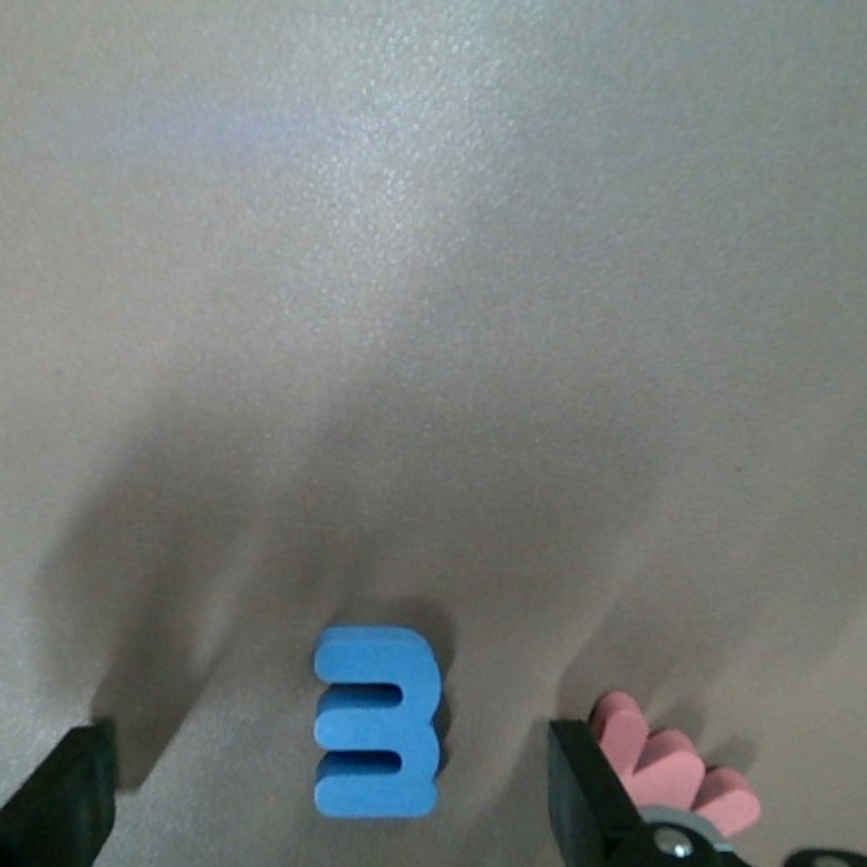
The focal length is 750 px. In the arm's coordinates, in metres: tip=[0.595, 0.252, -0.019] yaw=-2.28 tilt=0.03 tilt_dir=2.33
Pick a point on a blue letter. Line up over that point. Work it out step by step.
Blue letter: at (380, 724)
Spot straight below the gripper: (331, 733)
Gap right in the image ≈ 0.011 m
Gap up in the image ≈ 0.012 m
Image right, in the arm's axes = (cos(yaw), sin(yaw)) = (cos(-2.28), sin(-2.28)) = (-0.651, -0.759)
Image up, in the arm's axes = (-sin(yaw), cos(yaw)) = (0.759, -0.651)
Move = gap right × image right + gap up × image up = 0.011 × (-0.651, -0.759) + 0.012 × (0.759, -0.651) = (0.002, -0.016) m
Target = tip + move = (0.595, 0.252) + (0.002, -0.016) = (0.597, 0.236) m
Length of the move = √(0.002² + (-0.016)²) = 0.016 m
Lined up to begin with (within 0.02 m)? 0.016 < 0.02, so yes
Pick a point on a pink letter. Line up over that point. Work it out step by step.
Pink letter: at (664, 766)
Spot straight below the gripper: (331, 733)
Gap right in the image ≈ 0.066 m
Gap up in the image ≈ 0.003 m
Image right, in the arm's axes = (cos(yaw), sin(yaw)) = (cos(-2.28), sin(-2.28)) = (-0.651, -0.759)
Image up, in the arm's axes = (-sin(yaw), cos(yaw)) = (0.759, -0.651)
Move = gap right × image right + gap up × image up = 0.066 × (-0.651, -0.759) + 0.003 × (0.759, -0.651) = (-0.041, -0.052) m
Target = tip + move = (0.595, 0.252) + (-0.041, -0.052) = (0.554, 0.200) m
Length of the move = √((-0.041)² + (-0.052)²) = 0.066 m
Lined up to begin with (within 0.02 m)? 0.066 ≥ 0.02, so no
